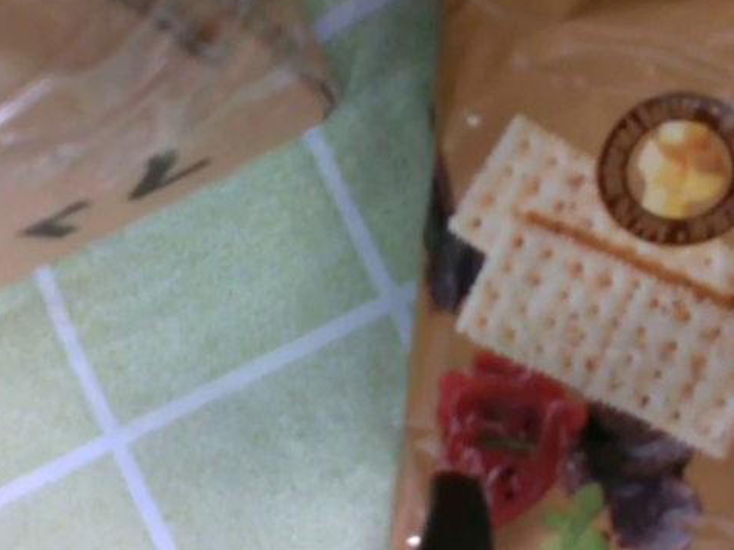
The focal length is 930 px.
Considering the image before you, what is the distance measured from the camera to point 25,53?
0.255 ft

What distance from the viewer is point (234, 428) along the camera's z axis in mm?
151

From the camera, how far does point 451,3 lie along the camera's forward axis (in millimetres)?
139

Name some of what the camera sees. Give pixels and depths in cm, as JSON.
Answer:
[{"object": "flat foil packet", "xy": [612, 294], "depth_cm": 13.0}]

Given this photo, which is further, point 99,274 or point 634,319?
point 99,274

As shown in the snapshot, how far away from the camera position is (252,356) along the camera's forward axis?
5.95 inches

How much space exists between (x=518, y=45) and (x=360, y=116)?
0.03 meters

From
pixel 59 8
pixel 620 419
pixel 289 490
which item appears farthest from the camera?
pixel 289 490

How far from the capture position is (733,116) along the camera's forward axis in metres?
0.13

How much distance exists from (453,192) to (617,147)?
0.92 inches

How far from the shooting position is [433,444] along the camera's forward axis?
13.6cm

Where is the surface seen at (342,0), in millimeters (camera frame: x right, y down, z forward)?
(-4, -44, 151)

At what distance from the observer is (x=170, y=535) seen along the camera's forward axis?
0.15m

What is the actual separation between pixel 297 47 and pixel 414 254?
42 mm

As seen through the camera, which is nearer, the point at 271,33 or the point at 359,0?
the point at 271,33

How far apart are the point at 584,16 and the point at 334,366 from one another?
0.210ft

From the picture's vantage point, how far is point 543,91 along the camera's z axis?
133mm

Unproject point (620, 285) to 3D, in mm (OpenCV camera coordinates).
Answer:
(35, 1, 130)
